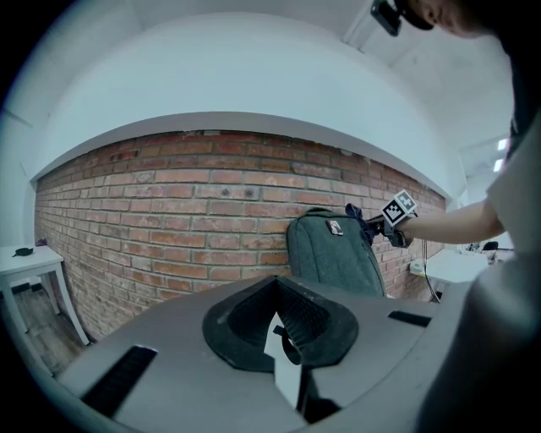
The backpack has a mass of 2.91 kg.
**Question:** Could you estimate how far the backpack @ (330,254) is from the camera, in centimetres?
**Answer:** 29.5 centimeters.

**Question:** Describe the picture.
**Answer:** A wide-angle view shows a dark grey-green backpack in front of a brick wall, with a person's arm reaching in from the right beside a gripper with a black-and-white marker.

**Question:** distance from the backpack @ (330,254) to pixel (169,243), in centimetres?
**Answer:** 52.7 centimeters.

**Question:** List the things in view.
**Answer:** backpack, brick wall, white tables, gripper, person's arm, black-and-white marker

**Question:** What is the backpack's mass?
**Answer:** The backpack's mass is 2.91 kg.

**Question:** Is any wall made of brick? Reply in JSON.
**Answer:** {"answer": true}

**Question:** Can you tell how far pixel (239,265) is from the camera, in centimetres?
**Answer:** 42.8 centimeters.

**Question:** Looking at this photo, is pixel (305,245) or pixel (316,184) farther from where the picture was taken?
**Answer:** Pixel (316,184).

